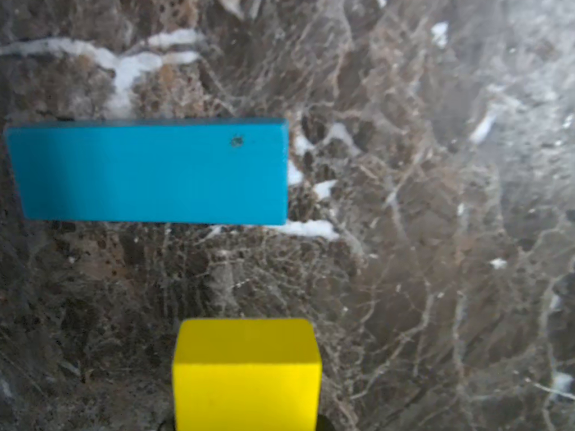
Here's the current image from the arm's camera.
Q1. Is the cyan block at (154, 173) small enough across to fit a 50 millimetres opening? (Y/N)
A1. Y

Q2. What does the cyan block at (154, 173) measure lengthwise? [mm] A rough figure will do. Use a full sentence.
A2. Measured along its longest side, the cyan block at (154, 173) is about 90 millimetres.

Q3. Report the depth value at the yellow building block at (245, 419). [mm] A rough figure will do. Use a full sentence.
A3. The distance from the camera to the yellow building block at (245, 419) is 79 millimetres.

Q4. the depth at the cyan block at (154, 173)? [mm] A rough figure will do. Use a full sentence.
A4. The distance between the lens and the cyan block at (154, 173) is 118 millimetres.

